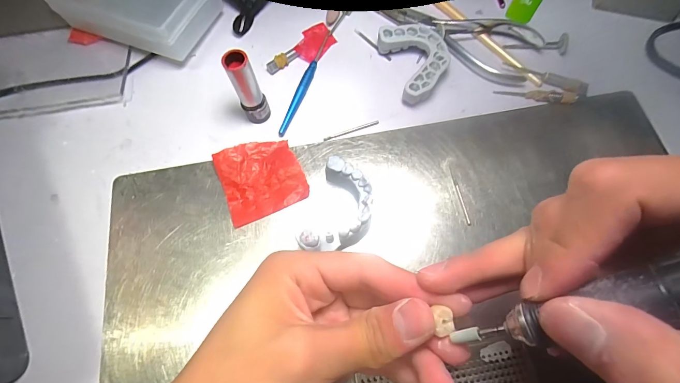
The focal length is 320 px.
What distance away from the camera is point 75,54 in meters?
0.269

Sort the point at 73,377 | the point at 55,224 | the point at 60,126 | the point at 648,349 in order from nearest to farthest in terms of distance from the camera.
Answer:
the point at 648,349 < the point at 73,377 < the point at 55,224 < the point at 60,126

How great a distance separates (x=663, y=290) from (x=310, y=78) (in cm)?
23.4

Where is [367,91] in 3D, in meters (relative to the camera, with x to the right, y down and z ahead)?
(0.022, -0.081, 0.259)

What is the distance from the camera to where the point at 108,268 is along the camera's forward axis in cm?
21.2

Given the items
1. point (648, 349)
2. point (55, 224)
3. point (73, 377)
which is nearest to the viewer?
point (648, 349)

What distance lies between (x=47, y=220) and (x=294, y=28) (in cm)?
24.0

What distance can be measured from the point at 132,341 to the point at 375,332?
157 millimetres

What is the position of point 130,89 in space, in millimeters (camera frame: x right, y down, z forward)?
(-171, -83, 261)

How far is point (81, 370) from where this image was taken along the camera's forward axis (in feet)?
0.630

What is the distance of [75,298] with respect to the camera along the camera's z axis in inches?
8.12

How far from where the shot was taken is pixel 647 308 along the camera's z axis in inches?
3.59

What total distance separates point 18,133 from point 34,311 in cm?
14.3

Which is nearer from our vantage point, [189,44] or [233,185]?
[233,185]

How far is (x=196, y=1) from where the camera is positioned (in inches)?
9.71

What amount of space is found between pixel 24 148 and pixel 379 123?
276 mm

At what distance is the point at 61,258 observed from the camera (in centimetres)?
21.7

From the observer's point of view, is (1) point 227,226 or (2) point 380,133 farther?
(2) point 380,133

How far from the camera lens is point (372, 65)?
0.871ft

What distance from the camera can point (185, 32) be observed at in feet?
0.807

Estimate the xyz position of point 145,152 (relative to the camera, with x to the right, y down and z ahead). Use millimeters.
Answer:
(-147, -30, 241)

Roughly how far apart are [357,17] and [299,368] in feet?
0.903

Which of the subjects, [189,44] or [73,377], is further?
[189,44]
